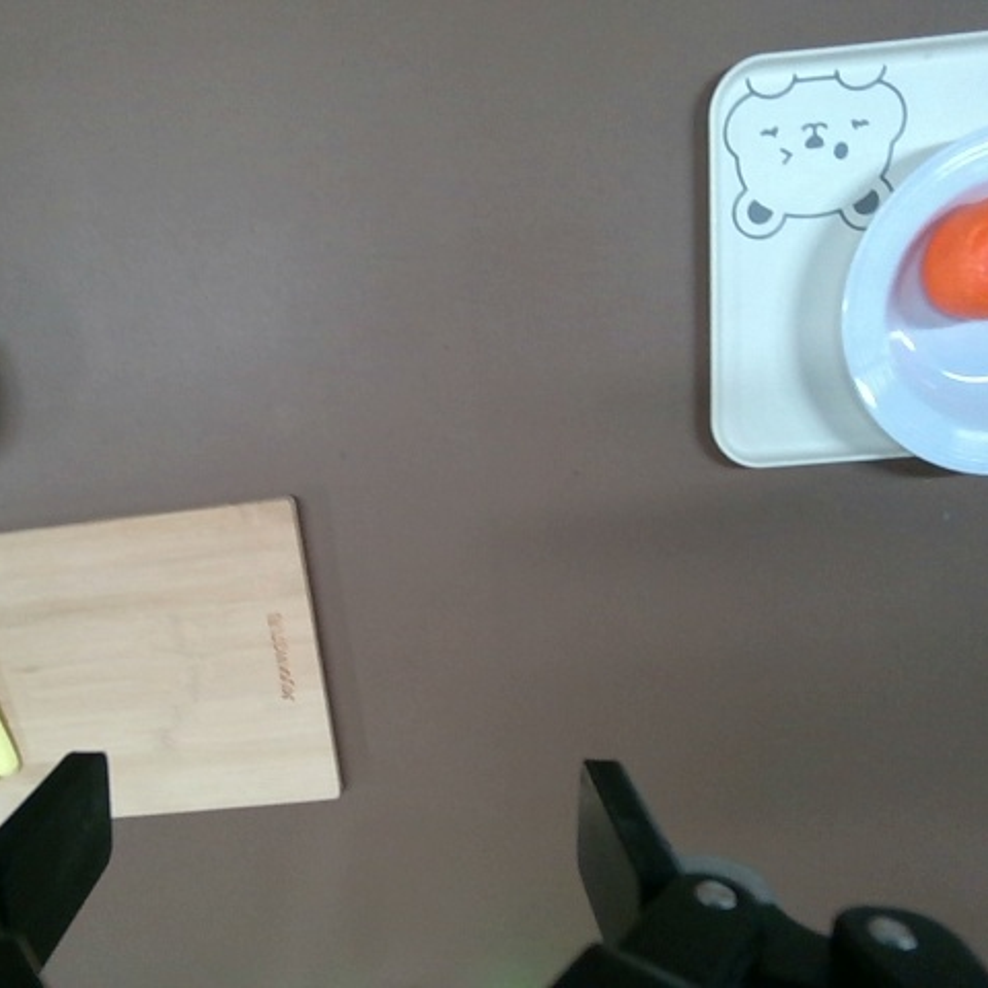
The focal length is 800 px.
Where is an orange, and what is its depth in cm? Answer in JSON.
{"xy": [984, 254], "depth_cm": 48.9}
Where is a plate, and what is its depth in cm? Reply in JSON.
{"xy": [947, 402], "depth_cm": 54.8}
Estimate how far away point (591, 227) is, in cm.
53.9
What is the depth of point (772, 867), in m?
0.623
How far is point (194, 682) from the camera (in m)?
0.603
